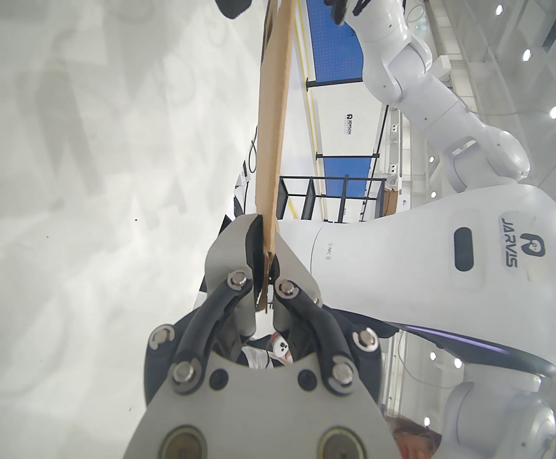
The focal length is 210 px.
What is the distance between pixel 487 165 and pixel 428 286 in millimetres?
291

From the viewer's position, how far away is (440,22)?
12.744 ft

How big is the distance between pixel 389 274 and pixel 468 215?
0.496ft

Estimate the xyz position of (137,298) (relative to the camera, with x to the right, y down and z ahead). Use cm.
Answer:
(-15.2, 7.8, 24.3)

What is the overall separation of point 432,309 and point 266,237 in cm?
34.1

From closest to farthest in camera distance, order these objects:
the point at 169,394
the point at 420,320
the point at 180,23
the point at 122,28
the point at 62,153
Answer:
the point at 169,394 < the point at 62,153 < the point at 122,28 < the point at 180,23 < the point at 420,320

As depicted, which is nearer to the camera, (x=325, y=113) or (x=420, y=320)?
(x=420, y=320)

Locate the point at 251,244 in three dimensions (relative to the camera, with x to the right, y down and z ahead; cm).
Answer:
(-0.8, 0.6, 11.3)

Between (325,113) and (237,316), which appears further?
(325,113)

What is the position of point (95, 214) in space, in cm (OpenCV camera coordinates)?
(-16.1, -1.8, 19.0)

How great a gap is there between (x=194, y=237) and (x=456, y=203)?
442 mm

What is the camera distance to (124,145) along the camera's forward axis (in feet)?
0.687

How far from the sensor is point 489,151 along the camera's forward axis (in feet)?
1.215

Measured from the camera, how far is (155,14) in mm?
213

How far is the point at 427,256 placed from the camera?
32.9 centimetres

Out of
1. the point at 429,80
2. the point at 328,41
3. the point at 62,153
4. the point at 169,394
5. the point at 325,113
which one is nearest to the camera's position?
the point at 169,394

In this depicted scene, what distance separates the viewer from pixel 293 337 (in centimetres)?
8.6

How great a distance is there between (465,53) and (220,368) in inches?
266.03

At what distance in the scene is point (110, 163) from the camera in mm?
198

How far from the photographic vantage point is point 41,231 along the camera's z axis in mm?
151

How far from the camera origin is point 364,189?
291.8cm

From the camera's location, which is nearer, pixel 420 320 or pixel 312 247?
pixel 420 320

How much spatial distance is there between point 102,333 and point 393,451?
0.260 m
